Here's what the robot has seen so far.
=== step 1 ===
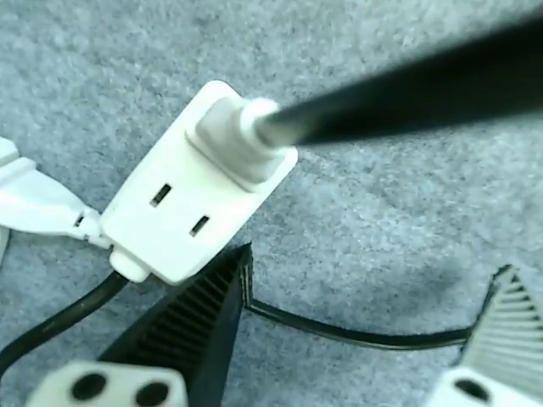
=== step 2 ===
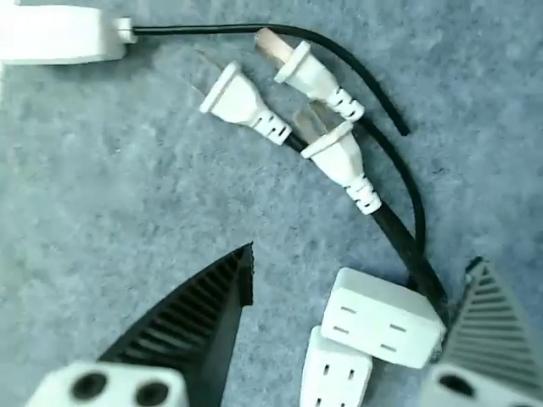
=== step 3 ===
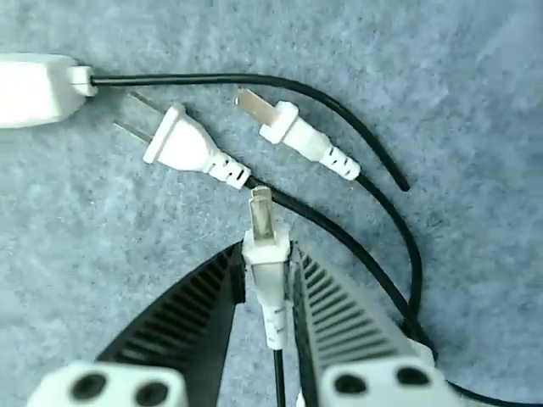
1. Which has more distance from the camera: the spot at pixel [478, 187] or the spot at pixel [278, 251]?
The spot at pixel [478, 187].
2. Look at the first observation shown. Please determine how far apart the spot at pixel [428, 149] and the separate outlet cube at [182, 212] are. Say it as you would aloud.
Sixty-nine millimetres.
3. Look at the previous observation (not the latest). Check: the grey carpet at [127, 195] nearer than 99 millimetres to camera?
No.
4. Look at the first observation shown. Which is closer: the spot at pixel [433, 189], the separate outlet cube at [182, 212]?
The separate outlet cube at [182, 212].
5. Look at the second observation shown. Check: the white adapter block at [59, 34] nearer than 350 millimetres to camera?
Yes.
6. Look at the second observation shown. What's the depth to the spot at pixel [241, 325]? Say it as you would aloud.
Two hundred two millimetres.
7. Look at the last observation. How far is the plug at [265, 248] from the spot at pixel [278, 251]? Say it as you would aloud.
Five millimetres.
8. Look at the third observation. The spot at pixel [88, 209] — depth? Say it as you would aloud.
One hundred sixty-six millimetres.
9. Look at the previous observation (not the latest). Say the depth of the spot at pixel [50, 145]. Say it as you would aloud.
One hundred eighty-six millimetres.
